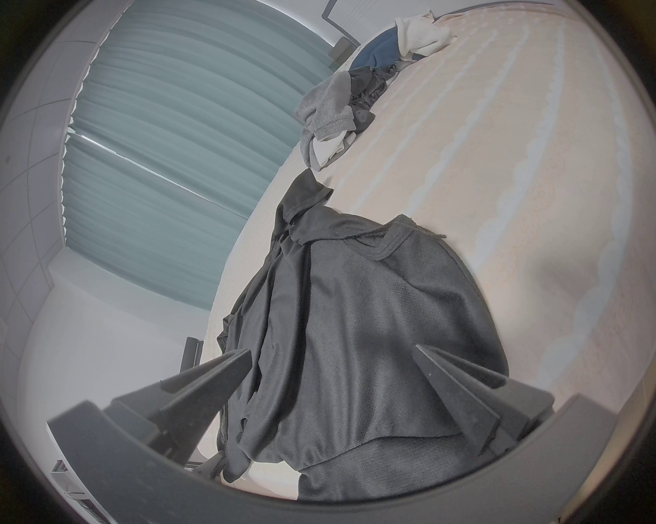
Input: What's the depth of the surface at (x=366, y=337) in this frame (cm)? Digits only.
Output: 12.9
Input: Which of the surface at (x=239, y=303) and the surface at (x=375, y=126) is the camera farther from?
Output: surface at (x=239, y=303)
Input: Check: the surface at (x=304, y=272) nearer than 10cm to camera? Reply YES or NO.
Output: NO
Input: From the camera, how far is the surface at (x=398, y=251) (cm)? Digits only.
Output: 11.1
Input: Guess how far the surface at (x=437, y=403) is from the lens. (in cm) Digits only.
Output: 7.2
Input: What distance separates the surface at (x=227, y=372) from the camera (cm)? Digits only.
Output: 6.6
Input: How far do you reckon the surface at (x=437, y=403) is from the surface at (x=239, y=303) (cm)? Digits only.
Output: 43.8
